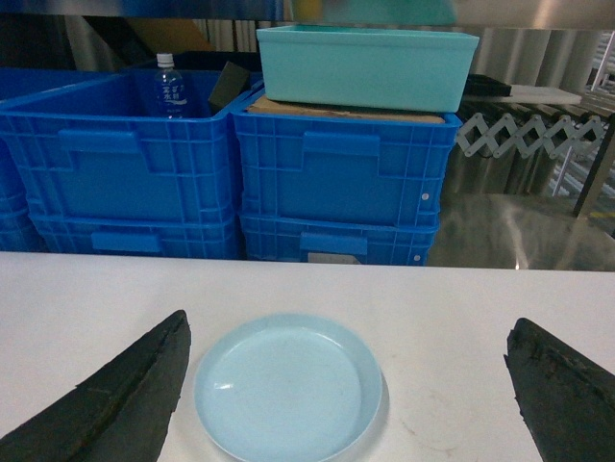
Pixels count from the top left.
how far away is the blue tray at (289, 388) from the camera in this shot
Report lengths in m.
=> about 0.386 m
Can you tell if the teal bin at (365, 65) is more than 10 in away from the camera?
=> yep
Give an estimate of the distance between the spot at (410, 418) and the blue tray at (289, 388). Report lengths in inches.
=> about 4.7 in
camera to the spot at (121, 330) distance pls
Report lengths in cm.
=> about 45.4 cm
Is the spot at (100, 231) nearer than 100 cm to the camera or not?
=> yep
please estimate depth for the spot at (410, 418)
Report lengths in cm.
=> about 36.3 cm
